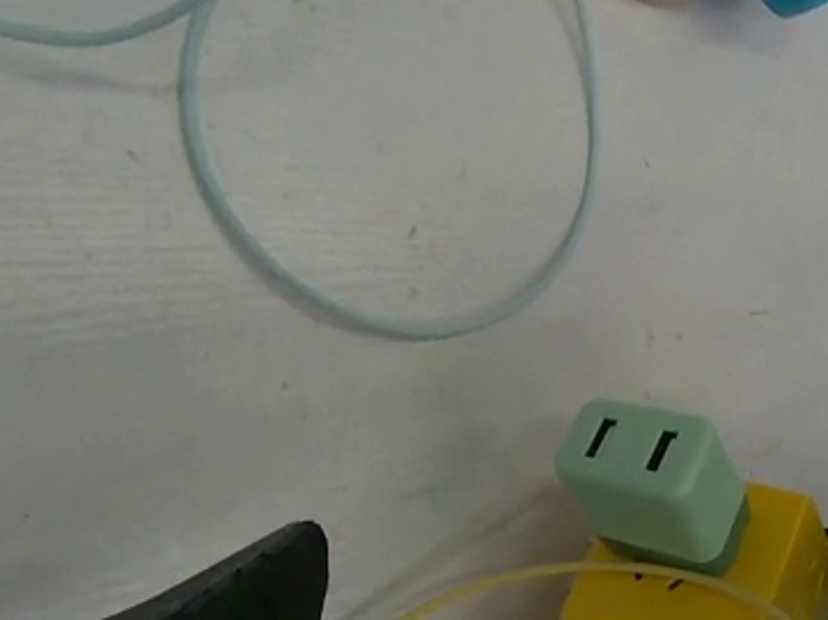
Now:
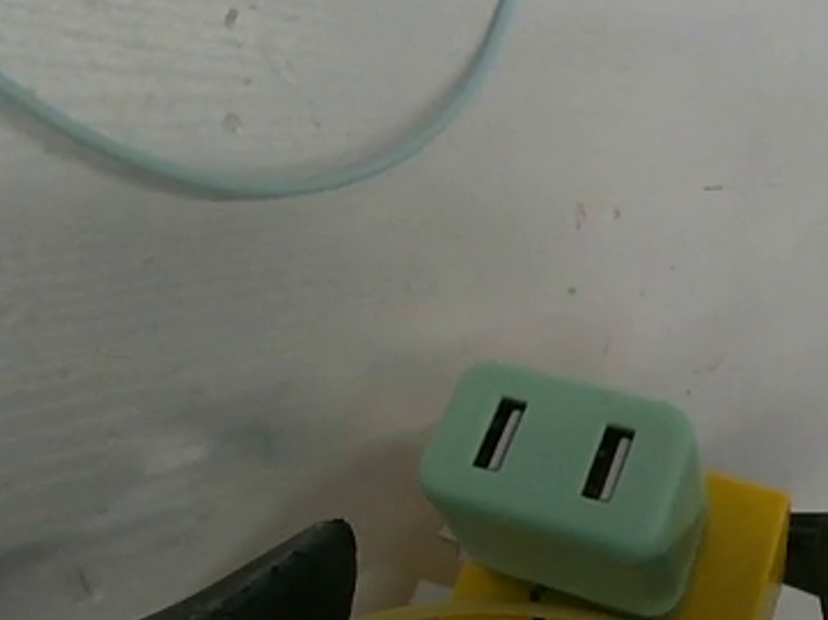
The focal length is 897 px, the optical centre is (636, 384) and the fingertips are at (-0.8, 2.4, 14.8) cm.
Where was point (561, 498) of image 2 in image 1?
[634, 471]
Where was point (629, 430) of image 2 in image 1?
[675, 432]
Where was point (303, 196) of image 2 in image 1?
[457, 336]
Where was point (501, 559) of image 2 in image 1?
[607, 524]
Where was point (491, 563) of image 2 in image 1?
[604, 532]
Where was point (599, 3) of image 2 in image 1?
[656, 191]
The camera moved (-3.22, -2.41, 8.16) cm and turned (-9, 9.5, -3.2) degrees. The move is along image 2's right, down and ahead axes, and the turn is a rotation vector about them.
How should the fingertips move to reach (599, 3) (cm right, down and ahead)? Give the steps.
Match in image 1: (656, 191)
Lens distortion: small
Corrected for the turn = (656, 191) rotated by (9, -9.5, 3.2) degrees = (519, 31)
Shift in x = 519 - 599 = -80 px
Pixels from centre = 519 - 636 = -117 px
Depth = (focal length * move right - pixels from centre * move ahead) / shift = (897 * (-3.22) - (-117) * 8.16) / (-80) = (-2888.34 - (-954.72)) / (-80) = -1933.62 / (-80) = 24.2 cm
Right of the camera = (x - centre x) * depth / focal length = (599 - 636) * 24.2 / 897 = -1.0 cm
Down from the camera = (y - centre y) * depth / focal length = (3 - 384) * 24.2 / 897 = -10.3 cm
From the fingertips = (right, down, depth) - fingertips = (-1.0, -10.3, 24.2) - (-0.8, 2.4, 14.8) = (-0.2, -12.7, 9.4) cm
Between the fingers? no
